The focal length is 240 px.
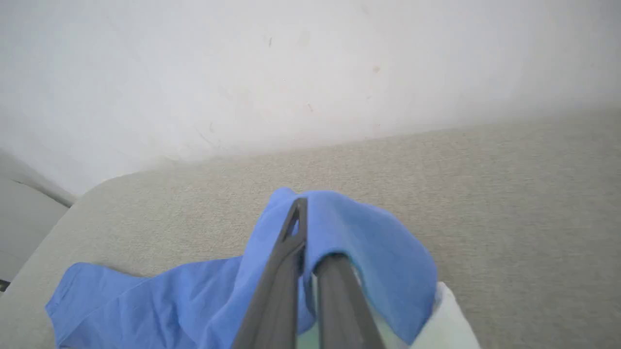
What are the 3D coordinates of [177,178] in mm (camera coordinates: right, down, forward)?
(-235, 8, 426)

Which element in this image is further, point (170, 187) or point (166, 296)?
point (170, 187)

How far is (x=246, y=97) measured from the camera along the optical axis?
1.466ft

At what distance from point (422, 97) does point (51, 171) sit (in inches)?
41.57

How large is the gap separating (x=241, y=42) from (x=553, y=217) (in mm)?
438

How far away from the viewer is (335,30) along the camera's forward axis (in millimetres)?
345

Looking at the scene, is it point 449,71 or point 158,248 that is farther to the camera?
point 449,71

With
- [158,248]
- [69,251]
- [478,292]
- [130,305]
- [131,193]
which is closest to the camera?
[478,292]

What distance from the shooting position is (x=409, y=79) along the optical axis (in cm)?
39.1

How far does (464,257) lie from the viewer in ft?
0.657

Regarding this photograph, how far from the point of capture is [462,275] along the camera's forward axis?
0.626 ft

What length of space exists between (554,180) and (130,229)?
0.531 meters

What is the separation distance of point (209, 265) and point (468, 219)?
0.859 ft

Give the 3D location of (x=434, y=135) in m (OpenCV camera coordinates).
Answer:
(0.172, -0.052, 0.326)

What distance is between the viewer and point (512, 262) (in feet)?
0.618

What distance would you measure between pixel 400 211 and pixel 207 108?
0.410 meters

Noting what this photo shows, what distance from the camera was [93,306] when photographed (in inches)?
10.23

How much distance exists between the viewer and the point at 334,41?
35.7 cm

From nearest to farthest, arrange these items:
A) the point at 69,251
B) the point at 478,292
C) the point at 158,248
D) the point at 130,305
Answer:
the point at 478,292
the point at 130,305
the point at 158,248
the point at 69,251

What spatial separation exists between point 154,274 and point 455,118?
0.526 metres

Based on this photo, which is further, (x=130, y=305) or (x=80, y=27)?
(x=80, y=27)

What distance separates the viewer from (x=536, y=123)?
29.3cm

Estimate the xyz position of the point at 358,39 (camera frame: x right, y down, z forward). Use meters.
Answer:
(0.073, -0.200, 0.350)
